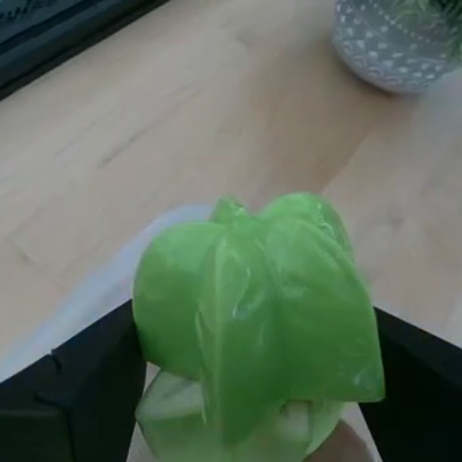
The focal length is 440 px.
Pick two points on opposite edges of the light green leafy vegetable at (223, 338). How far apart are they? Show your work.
True span ≈ 4.7 cm
Edges: (139, 341), (378, 335)
Apparent span = √((378 - 139)² + (341 - 335)²) = 239 px
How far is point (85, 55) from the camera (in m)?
0.25
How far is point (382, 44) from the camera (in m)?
0.25
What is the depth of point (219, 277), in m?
0.08
